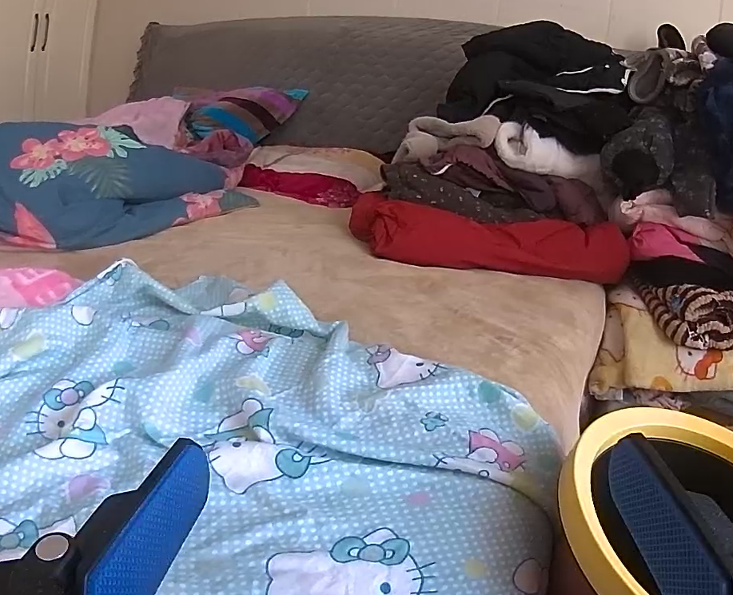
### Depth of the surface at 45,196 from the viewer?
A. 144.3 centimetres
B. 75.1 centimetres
B

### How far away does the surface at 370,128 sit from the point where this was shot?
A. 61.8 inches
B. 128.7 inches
A

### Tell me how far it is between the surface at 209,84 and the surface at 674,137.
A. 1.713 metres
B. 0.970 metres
A

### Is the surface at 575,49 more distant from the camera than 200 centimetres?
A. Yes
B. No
B

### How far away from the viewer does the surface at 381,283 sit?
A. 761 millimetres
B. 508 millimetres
A

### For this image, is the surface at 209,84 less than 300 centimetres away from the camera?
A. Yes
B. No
A

